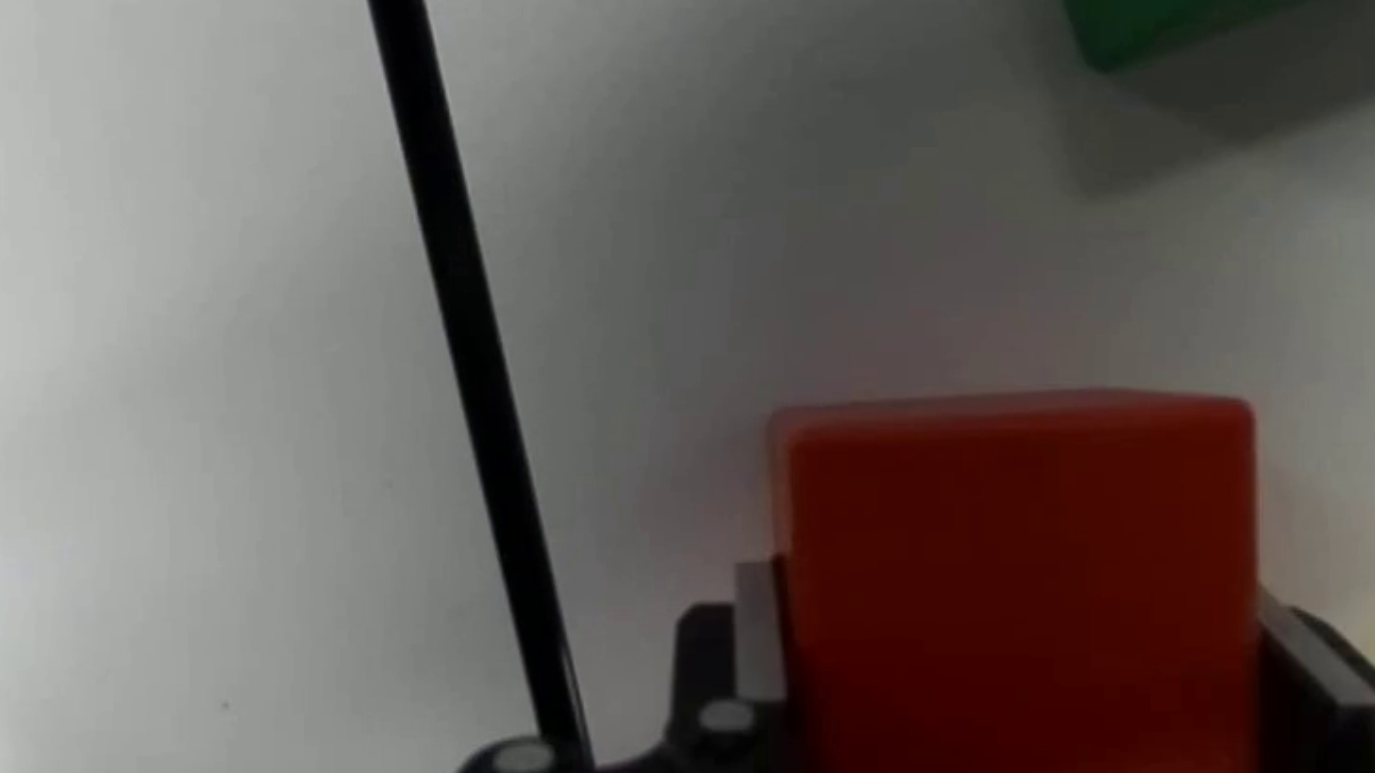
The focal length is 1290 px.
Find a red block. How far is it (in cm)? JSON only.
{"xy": [1013, 532], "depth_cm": 14.1}
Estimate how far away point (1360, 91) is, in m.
0.180
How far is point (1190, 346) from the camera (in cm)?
18.4
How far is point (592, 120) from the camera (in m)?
0.178
